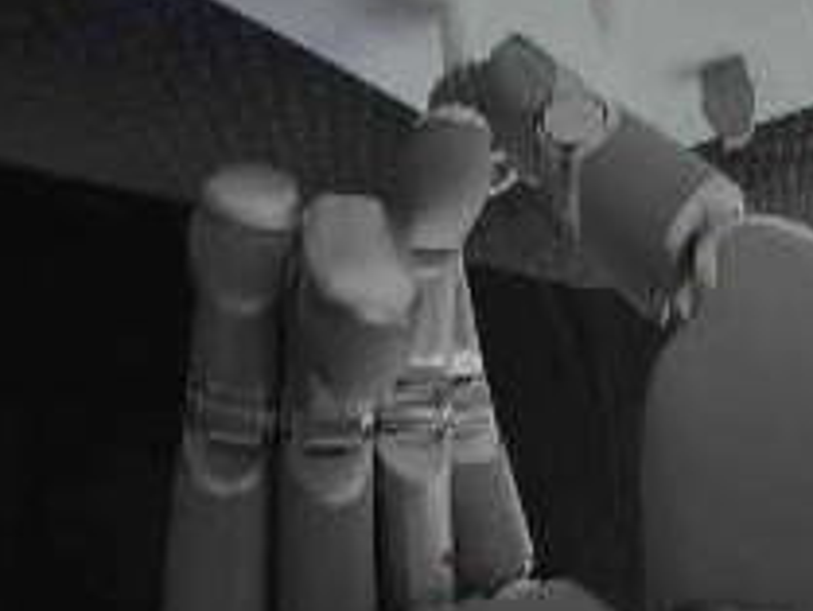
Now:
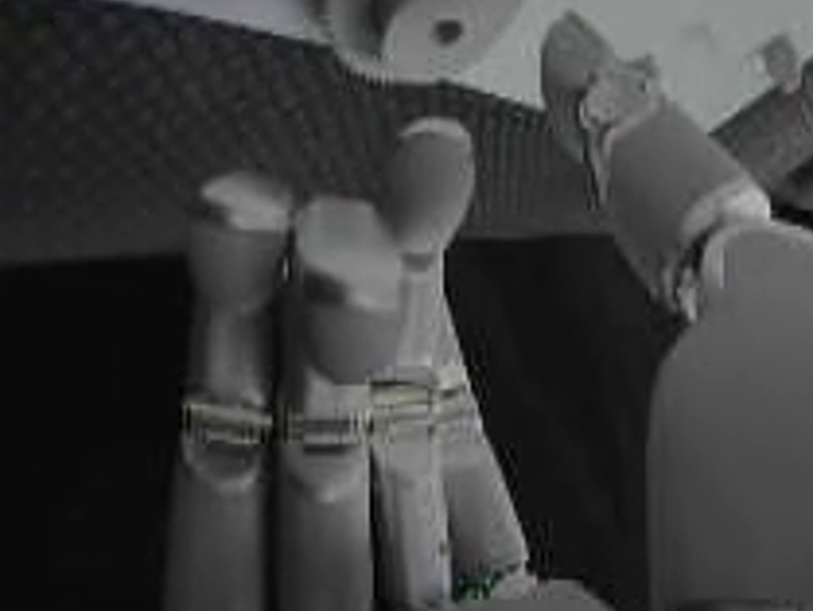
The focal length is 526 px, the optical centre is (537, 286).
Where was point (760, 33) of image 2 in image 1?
[707, 42]
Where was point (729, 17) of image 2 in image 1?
out of view
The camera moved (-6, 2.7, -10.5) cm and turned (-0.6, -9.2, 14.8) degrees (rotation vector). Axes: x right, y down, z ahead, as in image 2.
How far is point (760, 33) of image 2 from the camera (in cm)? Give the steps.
In image 1: (707, 42)
Lens distortion: too large to triangulate
Estimated depth ~ 26.1 cm
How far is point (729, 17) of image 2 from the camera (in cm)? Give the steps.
In image 1: out of view, so can't triangulate
Estimated depth ~ 23.4 cm
